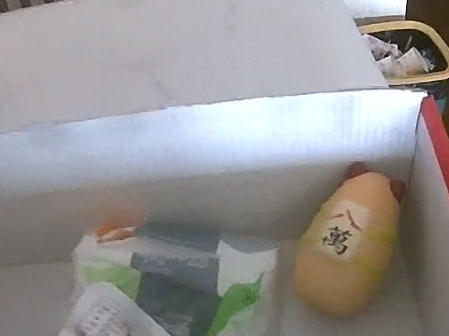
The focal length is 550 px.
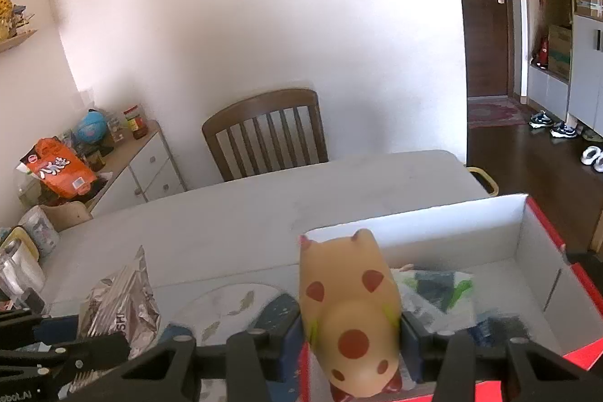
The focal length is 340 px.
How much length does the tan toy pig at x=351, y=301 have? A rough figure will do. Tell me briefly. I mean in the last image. Maybe 7 centimetres.
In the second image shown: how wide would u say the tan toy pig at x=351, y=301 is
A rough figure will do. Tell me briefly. Somewhere near 4 centimetres.
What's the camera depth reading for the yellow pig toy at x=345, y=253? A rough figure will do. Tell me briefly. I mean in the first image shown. 26 centimetres from the camera.
